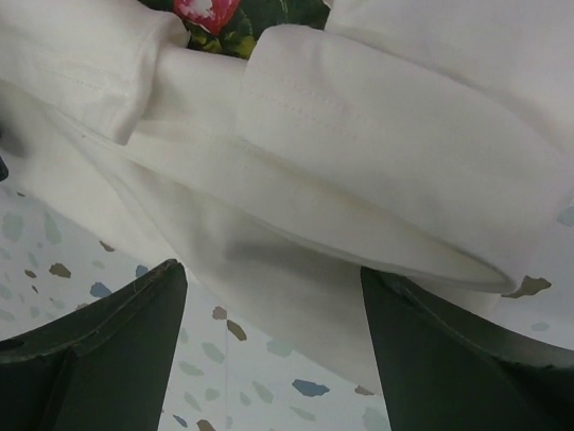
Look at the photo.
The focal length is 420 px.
Is the distance from the camera to the spot at pixel (230,390) smaller than the distance from the camera to the spot at pixel (359,195)? Write 1 for yes and 0 for no.
0
Does the spot at pixel (311,400) or the spot at pixel (110,101) sit farther from the camera? Tell me briefly.
Looks like the spot at pixel (311,400).
In this image, is the spot at pixel (340,34) over 19 cm away from the camera? Write 1 for yes and 0 for no.
0
Report the depth value at the spot at pixel (423,210). Use centimeters. Answer in a sentence.
The camera is 12.0 cm from the spot at pixel (423,210).
Calculate the distance from the spot at pixel (311,400) to the spot at pixel (110,101). Use centimeters. Tell me briefly.
~17.3 cm
Please report the distance between the lens and the spot at pixel (526,71). Use centimeters. Answer in a sentence.
The spot at pixel (526,71) sits about 12.3 cm away.
Length of the straight line joining the spot at pixel (359,195) and the spot at pixel (230,390) (centimeters)? Tell me briefly.
Straight line: 16.7 cm.
